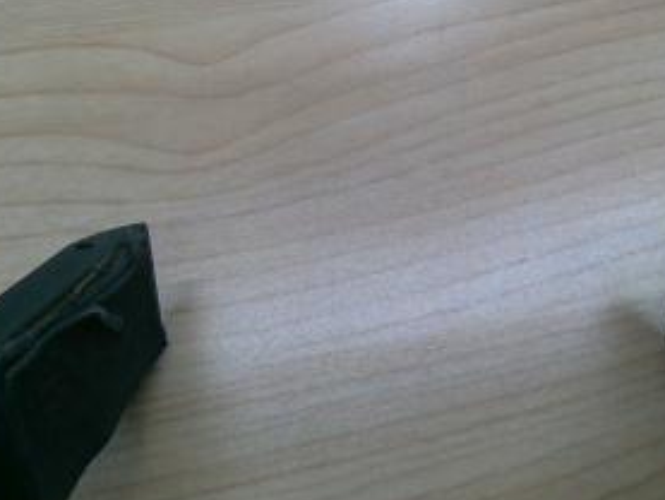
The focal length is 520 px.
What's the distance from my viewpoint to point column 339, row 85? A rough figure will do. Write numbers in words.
Twelve centimetres

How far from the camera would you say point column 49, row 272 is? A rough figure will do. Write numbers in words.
Seven centimetres

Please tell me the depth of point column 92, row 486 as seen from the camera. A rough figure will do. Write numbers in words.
Nine centimetres

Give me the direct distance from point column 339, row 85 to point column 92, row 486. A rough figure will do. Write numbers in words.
Nine centimetres

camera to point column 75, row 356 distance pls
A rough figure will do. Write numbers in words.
Seven centimetres

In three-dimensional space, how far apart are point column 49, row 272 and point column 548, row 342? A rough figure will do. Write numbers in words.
Eight centimetres

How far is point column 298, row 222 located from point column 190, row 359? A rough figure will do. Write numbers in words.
Three centimetres

